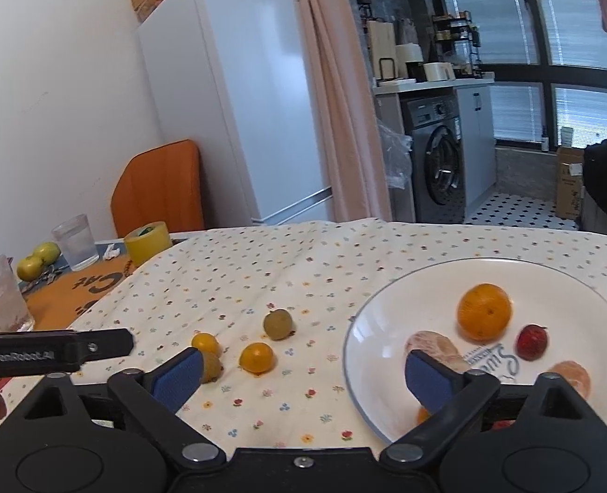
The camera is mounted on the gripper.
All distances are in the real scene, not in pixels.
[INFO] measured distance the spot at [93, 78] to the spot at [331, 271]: 127 cm
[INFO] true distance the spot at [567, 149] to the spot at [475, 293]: 232 cm
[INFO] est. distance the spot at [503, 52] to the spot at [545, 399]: 281 cm
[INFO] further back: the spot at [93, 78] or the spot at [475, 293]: the spot at [93, 78]
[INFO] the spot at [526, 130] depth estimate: 212 cm
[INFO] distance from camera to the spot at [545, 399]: 6 cm
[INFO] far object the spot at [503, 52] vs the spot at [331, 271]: the spot at [503, 52]
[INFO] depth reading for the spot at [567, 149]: 174 cm
